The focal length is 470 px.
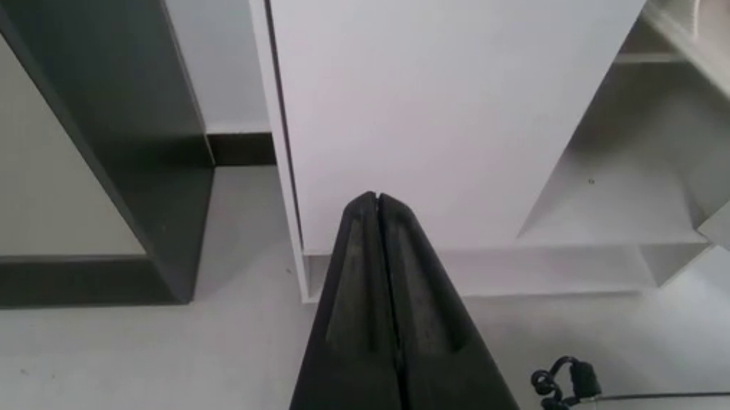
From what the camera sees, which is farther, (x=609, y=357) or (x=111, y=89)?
(x=609, y=357)

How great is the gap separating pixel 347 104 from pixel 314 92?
0.102ft

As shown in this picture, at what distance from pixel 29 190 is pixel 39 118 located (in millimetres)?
110

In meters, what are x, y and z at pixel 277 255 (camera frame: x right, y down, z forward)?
(-0.143, 0.082, 0.748)

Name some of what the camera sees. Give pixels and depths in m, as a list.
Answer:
- closed door (458, 94): 0.415 m

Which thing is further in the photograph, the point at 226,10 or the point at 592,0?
the point at 226,10

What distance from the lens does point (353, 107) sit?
41.7 centimetres

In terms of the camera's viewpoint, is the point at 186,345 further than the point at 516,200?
Yes

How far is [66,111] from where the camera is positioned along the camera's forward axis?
0.389 m

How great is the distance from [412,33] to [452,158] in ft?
0.495

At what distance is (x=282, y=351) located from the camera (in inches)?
26.24

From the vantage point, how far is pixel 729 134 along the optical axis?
1.904 feet

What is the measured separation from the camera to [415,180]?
0.501 m

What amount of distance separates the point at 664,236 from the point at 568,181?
13.4 centimetres

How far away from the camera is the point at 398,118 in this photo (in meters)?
0.430

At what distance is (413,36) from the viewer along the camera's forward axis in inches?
14.49

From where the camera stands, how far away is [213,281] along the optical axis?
720mm

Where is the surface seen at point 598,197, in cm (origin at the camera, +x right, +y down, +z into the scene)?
(30.9, -0.9, 64.7)
